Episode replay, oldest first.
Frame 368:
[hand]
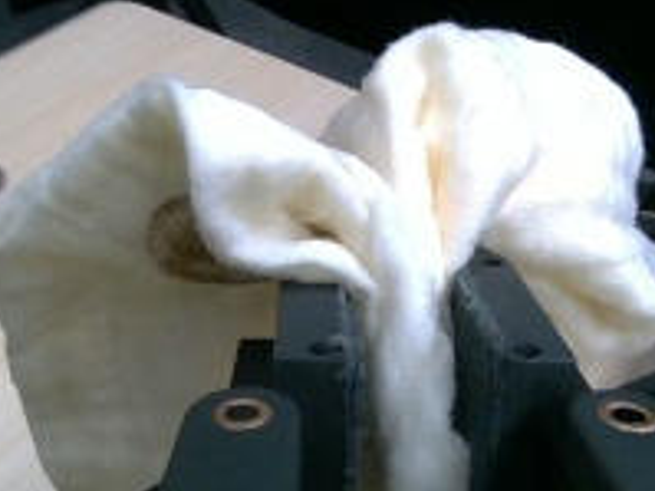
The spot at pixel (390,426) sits 9 cm from the camera.
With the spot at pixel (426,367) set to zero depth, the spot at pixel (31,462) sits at 22 cm.
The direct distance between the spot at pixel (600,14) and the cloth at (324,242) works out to 77 cm.
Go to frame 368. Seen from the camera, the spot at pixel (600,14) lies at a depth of 76 cm.
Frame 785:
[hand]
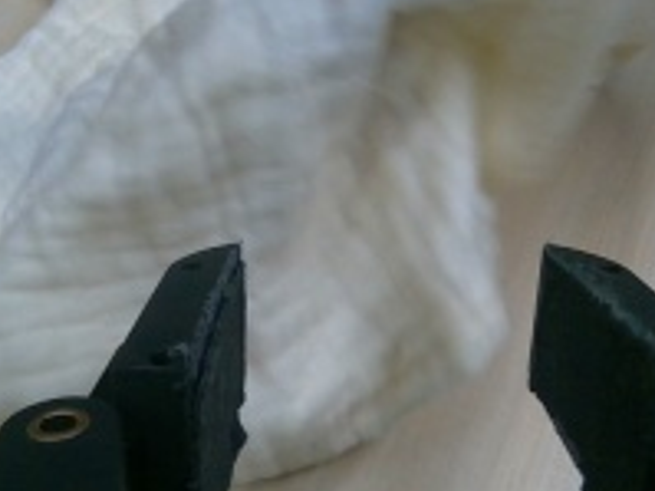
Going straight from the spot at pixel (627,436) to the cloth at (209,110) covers 9 cm.
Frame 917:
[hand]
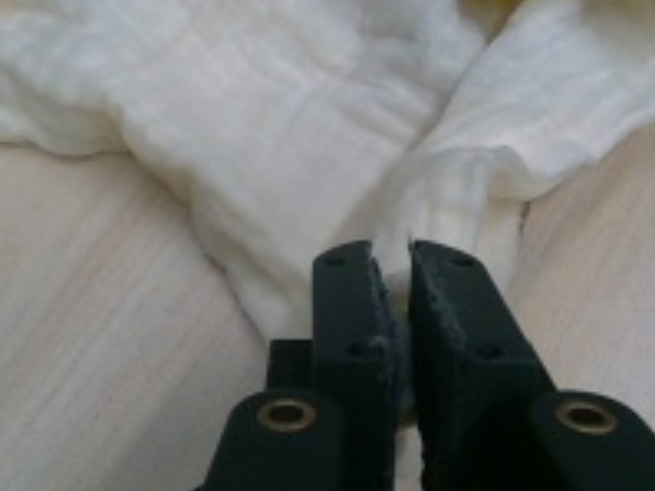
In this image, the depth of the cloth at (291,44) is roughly 18 cm.
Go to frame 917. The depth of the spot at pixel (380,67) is 18 cm.
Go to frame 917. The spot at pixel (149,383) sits 14 cm from the camera.
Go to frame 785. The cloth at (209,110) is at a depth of 13 cm.
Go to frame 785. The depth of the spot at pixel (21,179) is 20 cm.
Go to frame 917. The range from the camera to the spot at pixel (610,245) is 16 cm.
